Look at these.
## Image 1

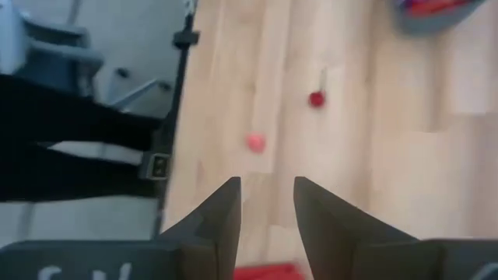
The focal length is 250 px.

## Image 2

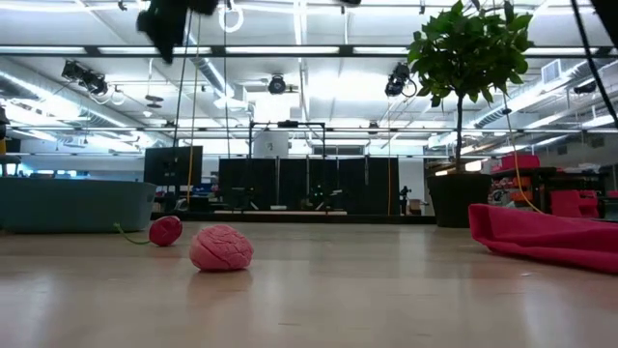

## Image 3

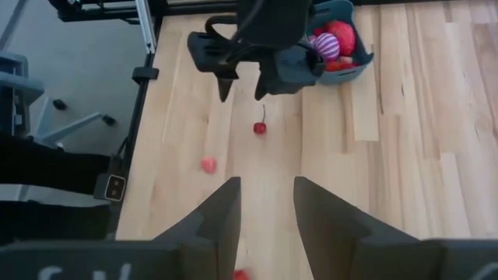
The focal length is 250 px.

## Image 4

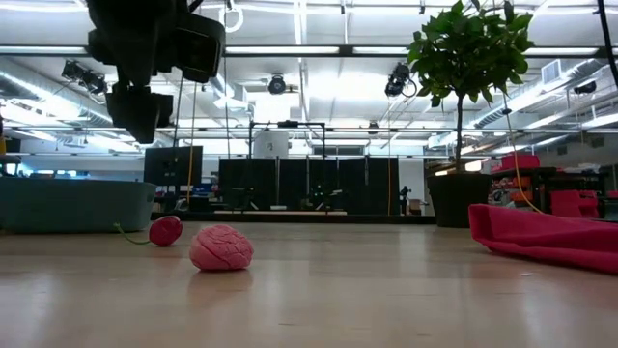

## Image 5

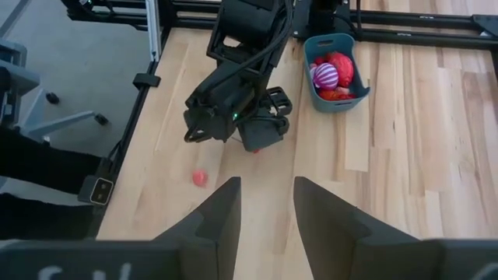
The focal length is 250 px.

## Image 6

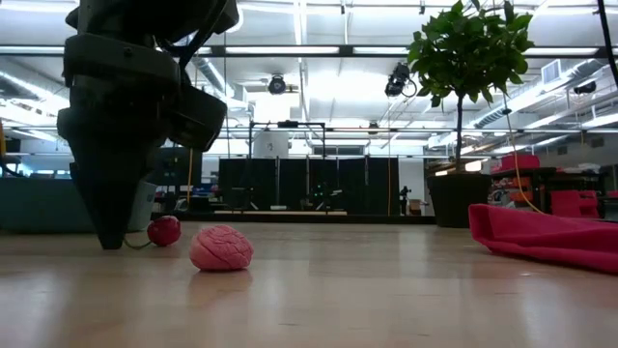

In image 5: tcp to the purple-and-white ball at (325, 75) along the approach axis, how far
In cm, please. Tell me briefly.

Looks like 39.9 centimetres.

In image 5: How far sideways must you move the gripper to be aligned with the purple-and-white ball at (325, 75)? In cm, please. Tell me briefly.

14.0 centimetres to the right, approximately.

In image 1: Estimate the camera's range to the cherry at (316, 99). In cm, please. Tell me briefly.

Approximately 37.4 centimetres.

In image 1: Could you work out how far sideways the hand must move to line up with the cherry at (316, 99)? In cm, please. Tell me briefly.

Estimate: 9.2 centimetres to the right.

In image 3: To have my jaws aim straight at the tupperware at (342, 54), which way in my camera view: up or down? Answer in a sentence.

Nudge it up.

